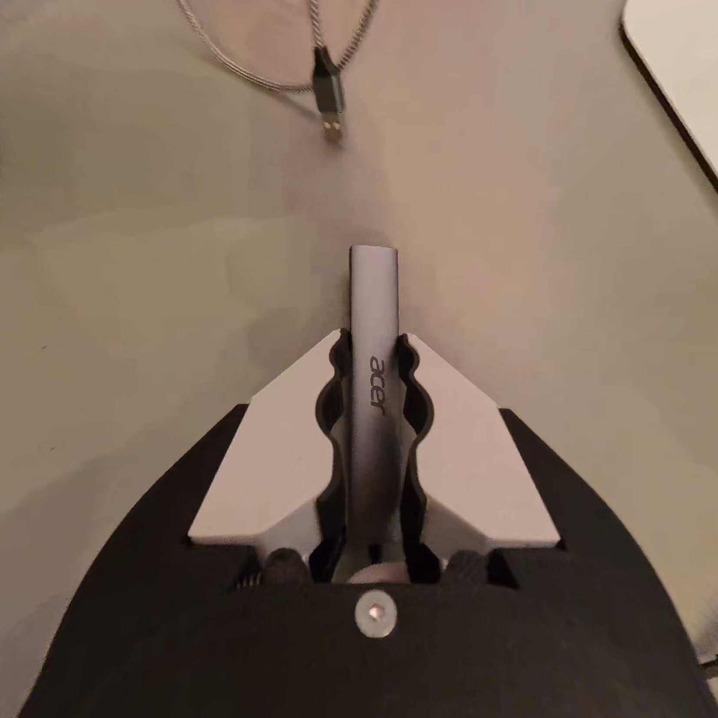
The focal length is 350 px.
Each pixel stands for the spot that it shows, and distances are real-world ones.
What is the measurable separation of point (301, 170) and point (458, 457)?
0.166 m

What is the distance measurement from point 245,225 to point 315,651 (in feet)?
0.581

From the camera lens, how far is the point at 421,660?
43mm

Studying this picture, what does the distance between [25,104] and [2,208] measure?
0.063 m

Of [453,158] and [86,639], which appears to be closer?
[86,639]

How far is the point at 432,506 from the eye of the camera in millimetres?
67

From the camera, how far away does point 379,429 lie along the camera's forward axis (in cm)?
13.4

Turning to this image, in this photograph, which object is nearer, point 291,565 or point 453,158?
point 291,565

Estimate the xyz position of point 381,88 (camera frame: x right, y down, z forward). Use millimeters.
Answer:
(13, -142, 190)

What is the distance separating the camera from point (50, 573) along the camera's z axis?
15.1 cm

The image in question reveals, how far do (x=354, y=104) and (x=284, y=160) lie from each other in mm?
48

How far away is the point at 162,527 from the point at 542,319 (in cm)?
15.7

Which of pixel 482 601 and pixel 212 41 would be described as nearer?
pixel 482 601

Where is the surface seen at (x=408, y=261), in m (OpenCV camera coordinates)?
(0.024, -0.046, 0.168)

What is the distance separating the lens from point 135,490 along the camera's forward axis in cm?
15.5

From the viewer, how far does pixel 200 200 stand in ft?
0.606

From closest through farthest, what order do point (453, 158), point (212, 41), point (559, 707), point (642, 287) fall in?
point (559, 707)
point (642, 287)
point (453, 158)
point (212, 41)

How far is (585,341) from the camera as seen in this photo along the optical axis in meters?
0.151

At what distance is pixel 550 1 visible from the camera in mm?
192

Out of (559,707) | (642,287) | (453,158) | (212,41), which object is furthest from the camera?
(212,41)

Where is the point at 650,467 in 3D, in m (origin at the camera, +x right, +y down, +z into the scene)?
(0.121, 0.045, 0.137)

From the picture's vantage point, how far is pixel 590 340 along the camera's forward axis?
0.496ft

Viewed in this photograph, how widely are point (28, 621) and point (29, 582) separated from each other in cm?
1.5
